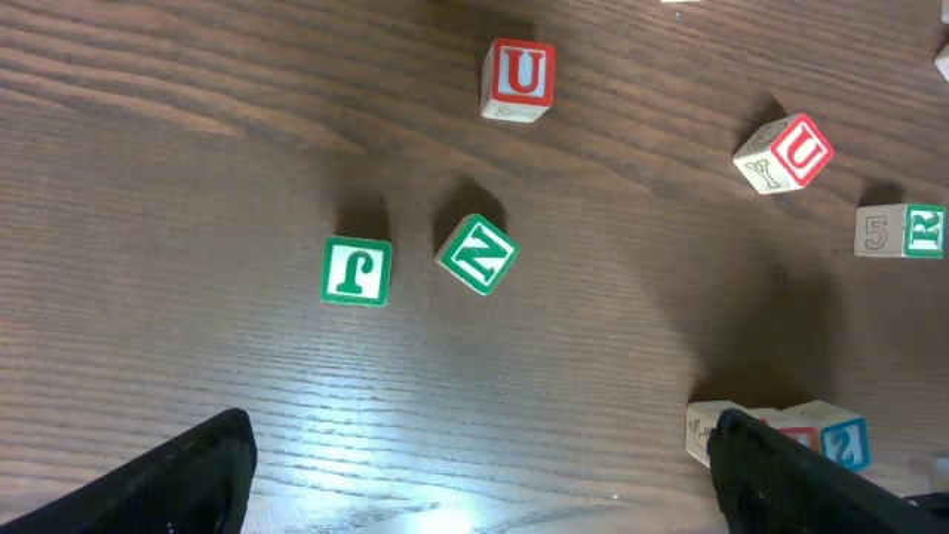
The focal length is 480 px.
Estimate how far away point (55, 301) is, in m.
0.228
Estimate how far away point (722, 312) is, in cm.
28.6
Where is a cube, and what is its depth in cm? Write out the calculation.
Pixel: (358, 258)
Edge pixels: (353, 305), (359, 238)
Size in pixels = √((359 − 353)² + (305 − 238)²) = 67 px
True size ≈ 3.1 cm
Distance = focal length × true size / size in pixels = 480 × 3.1 / 67 = 22.2 cm
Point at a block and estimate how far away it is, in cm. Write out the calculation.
Pixel: (786, 153)
Edge pixels: (760, 127), (807, 183)
Size in pixels = √((807 − 760)² + (183 − 127)²) = 73 px
True size ≈ 4.0 cm
Distance = focal length × true size / size in pixels = 480 × 4.0 / 73 = 26.3 cm
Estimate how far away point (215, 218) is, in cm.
23.9
